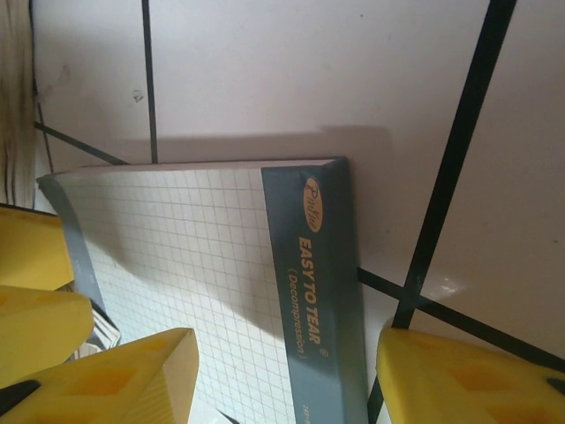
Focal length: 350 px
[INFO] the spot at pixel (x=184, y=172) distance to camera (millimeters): 100
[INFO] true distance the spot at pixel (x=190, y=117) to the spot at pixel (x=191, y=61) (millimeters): 17
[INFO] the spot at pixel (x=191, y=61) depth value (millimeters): 103
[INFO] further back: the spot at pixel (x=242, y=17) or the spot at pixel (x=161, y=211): spot at pixel (x=161, y=211)
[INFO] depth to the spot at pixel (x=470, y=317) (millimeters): 75
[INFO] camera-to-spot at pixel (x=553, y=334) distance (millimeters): 66
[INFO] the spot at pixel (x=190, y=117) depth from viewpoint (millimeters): 111
